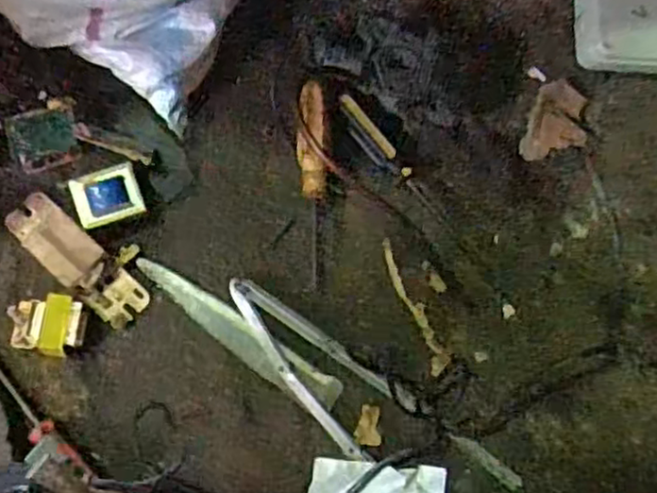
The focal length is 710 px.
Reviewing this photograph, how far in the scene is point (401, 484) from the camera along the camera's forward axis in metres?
0.547

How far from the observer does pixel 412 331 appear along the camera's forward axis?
58.0 cm

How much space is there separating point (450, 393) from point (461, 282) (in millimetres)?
89

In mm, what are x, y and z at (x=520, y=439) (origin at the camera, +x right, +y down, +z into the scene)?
(155, 157, 593)

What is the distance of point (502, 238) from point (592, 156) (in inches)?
4.34

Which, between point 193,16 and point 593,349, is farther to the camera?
point 593,349

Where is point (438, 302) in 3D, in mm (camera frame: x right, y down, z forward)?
(88, 45, 585)

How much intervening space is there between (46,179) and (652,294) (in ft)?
1.687

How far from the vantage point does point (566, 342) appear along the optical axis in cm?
60.4

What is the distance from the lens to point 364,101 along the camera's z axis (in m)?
0.578

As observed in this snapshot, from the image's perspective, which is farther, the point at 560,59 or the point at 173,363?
the point at 560,59

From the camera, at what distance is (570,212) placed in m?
0.622

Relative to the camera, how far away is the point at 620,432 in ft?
1.960

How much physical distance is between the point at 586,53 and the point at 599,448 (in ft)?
1.061

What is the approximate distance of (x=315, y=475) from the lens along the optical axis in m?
0.534

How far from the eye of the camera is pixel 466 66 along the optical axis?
591mm

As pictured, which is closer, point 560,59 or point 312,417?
point 312,417

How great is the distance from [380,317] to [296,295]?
2.77 inches

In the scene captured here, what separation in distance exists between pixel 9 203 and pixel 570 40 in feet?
1.601

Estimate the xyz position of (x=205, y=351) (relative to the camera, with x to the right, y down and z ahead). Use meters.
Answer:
(-0.099, 0.084, 0.564)

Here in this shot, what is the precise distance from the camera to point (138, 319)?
1.826 feet
